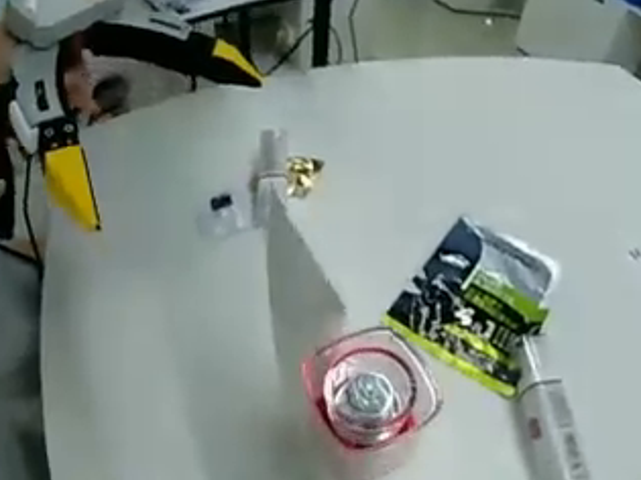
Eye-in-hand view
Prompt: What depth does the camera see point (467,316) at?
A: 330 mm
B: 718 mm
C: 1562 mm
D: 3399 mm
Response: A

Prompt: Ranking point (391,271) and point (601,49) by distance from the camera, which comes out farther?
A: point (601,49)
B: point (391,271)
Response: A

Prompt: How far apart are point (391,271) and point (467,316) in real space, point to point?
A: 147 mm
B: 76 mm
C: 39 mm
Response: B

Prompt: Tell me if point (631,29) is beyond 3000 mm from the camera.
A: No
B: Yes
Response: A

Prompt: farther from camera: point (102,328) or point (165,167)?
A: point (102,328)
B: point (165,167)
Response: B

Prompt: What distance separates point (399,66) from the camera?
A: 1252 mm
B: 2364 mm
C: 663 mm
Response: C

